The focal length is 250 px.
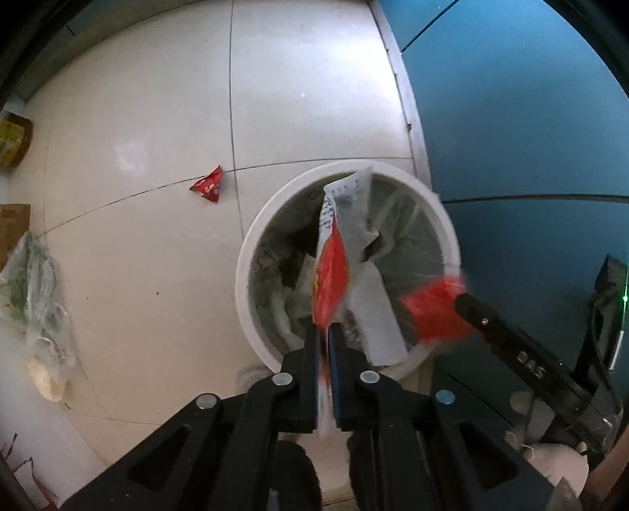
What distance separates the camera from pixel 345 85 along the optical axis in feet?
1.48

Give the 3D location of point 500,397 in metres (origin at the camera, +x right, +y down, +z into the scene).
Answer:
(0.296, 0.221, 0.253)

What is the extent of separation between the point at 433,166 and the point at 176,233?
19.79 inches

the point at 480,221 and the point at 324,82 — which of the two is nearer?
the point at 480,221

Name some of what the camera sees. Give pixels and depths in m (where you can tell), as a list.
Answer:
- small red wrapper [208,185]: 0.435 m
- cardboard box [11,227]
- plastic bag [33,294]
- white round trash bin [252,251]

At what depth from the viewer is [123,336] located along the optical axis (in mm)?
425

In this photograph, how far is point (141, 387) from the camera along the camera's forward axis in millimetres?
445

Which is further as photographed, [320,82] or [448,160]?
[320,82]

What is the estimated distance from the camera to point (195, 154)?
42.7 centimetres

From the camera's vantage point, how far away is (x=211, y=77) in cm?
41.2

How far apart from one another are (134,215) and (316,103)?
17.98 inches

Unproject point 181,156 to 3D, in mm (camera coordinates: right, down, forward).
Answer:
(-274, -208, 421)

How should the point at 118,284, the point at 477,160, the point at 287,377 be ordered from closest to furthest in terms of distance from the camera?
1. the point at 287,377
2. the point at 477,160
3. the point at 118,284

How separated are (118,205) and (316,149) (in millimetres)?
450

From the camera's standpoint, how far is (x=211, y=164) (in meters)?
0.43

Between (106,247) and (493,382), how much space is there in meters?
0.80

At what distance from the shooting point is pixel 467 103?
0.815ft

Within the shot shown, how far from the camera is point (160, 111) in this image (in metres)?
0.40
